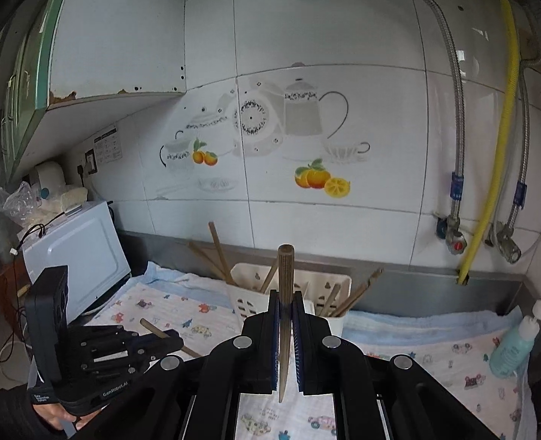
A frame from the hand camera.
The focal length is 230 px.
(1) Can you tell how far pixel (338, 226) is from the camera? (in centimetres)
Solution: 42.0 cm
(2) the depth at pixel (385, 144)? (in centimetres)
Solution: 33.2 cm
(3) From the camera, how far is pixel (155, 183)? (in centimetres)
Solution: 55.2 cm
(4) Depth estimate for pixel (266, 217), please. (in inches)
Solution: 18.5 in
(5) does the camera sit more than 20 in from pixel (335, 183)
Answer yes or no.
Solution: no
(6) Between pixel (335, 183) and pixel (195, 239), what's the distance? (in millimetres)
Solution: 371 mm
